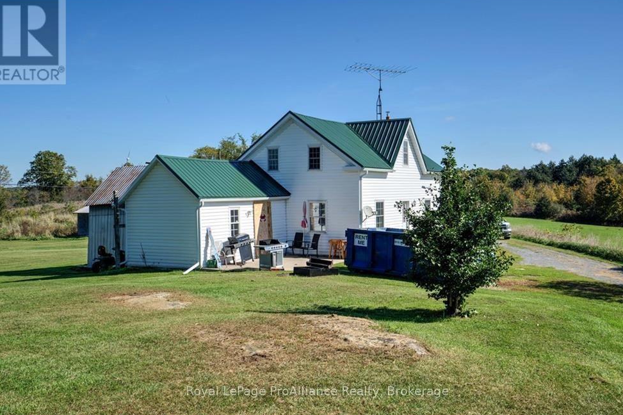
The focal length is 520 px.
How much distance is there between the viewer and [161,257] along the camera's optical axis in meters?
21.5

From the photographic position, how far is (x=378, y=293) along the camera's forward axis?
13.8 meters

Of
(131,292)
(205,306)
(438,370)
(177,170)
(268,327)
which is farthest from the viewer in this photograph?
(177,170)

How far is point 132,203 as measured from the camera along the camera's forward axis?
22163mm

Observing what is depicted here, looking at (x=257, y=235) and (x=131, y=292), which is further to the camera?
(x=257, y=235)

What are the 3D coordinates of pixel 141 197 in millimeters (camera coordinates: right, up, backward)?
(-7182, 420, -21894)

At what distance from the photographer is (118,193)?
36749 millimetres

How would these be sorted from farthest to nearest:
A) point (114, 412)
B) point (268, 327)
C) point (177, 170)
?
1. point (177, 170)
2. point (268, 327)
3. point (114, 412)

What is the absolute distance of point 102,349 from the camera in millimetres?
7952

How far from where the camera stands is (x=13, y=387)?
6523mm

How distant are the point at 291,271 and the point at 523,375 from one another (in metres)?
12.3

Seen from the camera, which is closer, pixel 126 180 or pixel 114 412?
pixel 114 412

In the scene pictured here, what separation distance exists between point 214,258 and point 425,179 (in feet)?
51.1

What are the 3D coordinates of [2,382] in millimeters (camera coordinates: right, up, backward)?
(-3982, -2260, -6674)

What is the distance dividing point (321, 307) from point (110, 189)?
99.6 ft

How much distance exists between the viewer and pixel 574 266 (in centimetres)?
2236

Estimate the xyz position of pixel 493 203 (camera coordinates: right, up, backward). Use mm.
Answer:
(3772, 86, -10649)

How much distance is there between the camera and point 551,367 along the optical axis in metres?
7.28

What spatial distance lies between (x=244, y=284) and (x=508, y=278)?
31.5 feet

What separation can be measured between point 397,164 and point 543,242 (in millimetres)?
12598

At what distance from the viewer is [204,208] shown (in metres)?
20.4

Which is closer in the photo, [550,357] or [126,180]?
[550,357]

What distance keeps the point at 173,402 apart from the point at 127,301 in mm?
7184
